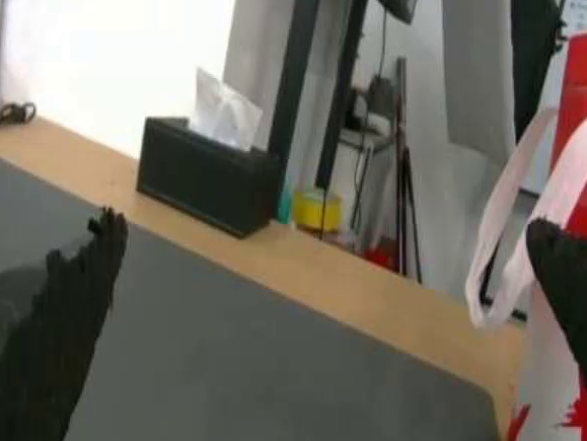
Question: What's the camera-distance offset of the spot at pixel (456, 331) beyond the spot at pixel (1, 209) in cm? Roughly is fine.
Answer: 12 cm

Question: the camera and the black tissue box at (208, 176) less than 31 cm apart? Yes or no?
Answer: no

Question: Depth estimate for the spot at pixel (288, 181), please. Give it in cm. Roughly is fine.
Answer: 121 cm

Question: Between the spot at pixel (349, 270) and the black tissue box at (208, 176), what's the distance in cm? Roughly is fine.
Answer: 25 cm

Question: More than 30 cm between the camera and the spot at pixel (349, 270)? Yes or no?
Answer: yes

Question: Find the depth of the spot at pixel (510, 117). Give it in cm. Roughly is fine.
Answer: 167 cm

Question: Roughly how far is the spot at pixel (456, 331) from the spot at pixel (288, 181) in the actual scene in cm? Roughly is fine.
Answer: 59 cm

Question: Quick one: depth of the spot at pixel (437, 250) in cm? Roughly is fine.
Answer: 317 cm

